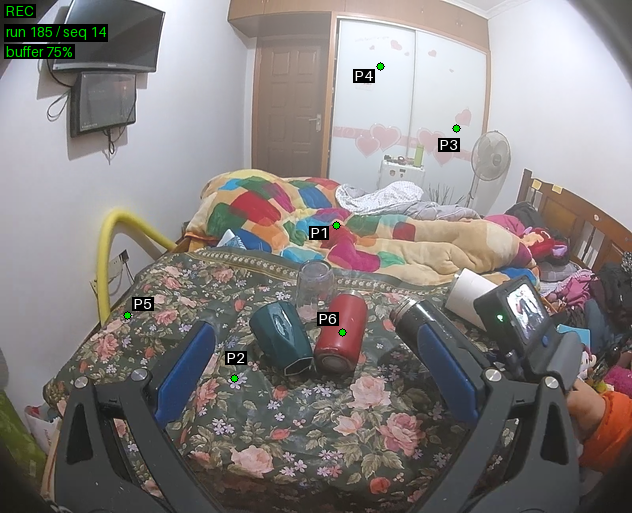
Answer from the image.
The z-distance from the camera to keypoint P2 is 29.1 centimeters.
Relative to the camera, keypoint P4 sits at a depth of 161.7 centimeters.
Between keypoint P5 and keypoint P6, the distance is 45.2 centimeters.
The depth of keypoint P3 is 177.6 centimeters.
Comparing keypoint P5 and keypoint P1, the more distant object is keypoint P1.
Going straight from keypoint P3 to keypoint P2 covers 246.3 centimeters.
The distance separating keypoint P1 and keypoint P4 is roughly 183.1 centimeters.
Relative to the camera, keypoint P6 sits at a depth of 30.5 centimeters.
